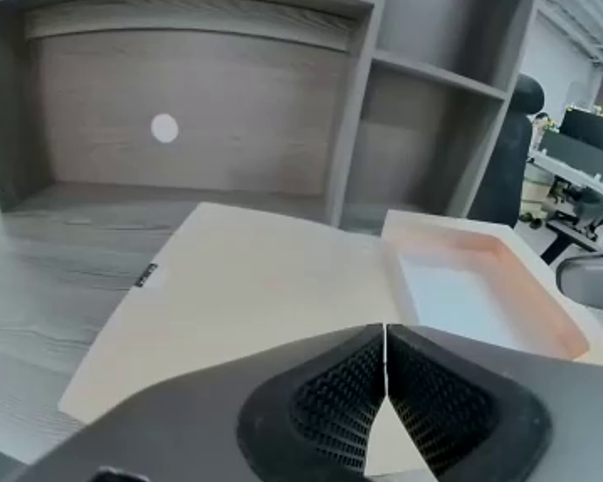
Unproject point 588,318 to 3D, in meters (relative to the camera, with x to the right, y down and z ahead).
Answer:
(0.325, 0.114, 0.177)

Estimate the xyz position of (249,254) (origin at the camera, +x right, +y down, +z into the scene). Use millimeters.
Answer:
(-67, 18, 343)

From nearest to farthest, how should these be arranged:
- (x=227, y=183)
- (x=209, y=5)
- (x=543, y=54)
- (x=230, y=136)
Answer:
(x=209, y=5) < (x=230, y=136) < (x=227, y=183) < (x=543, y=54)

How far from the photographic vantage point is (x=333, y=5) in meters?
0.26

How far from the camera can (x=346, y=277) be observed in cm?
32.9

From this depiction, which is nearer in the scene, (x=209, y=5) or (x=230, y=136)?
(x=209, y=5)

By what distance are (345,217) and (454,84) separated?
0.979ft

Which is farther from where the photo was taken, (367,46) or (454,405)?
(367,46)

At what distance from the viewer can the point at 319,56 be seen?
0.36m

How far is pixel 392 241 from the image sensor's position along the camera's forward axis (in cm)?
39.6

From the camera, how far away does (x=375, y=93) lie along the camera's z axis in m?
0.39

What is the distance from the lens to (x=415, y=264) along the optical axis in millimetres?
356

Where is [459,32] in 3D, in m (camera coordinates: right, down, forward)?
(0.270, -0.391, 0.311)

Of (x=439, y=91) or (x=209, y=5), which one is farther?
(x=439, y=91)

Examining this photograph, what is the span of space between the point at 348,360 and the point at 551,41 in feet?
15.49

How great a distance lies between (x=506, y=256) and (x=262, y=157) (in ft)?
1.51

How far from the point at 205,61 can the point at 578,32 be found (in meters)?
4.89

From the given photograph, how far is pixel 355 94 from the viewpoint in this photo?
28.7 centimetres

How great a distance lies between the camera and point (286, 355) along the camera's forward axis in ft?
0.28

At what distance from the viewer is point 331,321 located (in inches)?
10.87

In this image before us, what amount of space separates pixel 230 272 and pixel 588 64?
5664 mm

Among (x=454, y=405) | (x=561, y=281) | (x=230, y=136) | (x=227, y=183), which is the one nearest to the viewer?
(x=454, y=405)

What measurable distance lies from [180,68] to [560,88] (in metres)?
4.91
